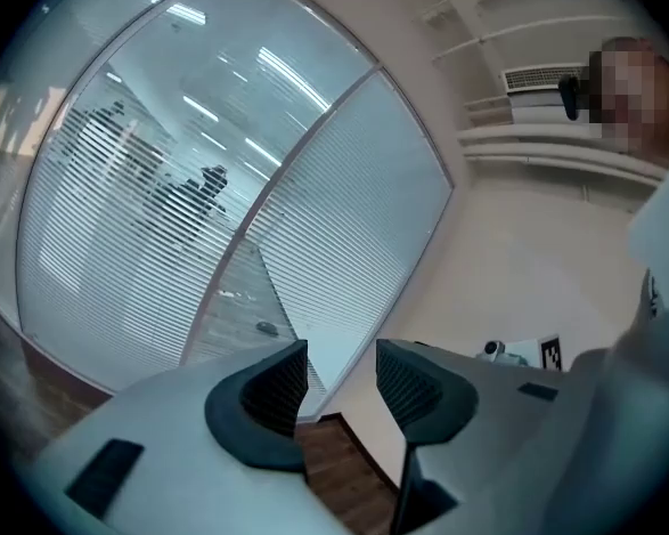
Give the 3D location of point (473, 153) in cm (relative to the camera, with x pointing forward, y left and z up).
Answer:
(111.8, -127.8, 104.3)

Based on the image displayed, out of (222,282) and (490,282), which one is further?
(490,282)

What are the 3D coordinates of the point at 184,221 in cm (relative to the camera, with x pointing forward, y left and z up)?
(53.3, 57.8, 16.6)

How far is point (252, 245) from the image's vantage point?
27.50 inches

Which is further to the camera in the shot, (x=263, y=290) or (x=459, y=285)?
(x=459, y=285)

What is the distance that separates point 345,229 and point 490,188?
1.696m

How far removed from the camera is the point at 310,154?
0.684 metres

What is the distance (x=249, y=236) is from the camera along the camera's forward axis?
26.70 inches

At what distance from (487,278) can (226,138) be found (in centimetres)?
187.7

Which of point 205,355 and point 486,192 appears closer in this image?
point 205,355

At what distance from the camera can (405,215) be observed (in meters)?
1.071

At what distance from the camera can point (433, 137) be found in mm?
969

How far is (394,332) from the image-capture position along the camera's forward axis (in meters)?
1.438

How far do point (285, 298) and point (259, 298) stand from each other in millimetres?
129

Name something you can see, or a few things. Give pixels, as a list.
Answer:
- air conditioner [543, 81]
- blinds [114, 228]

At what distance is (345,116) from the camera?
2.240 feet

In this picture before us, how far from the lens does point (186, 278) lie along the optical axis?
59.5 centimetres

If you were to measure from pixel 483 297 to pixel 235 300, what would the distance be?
1676 millimetres
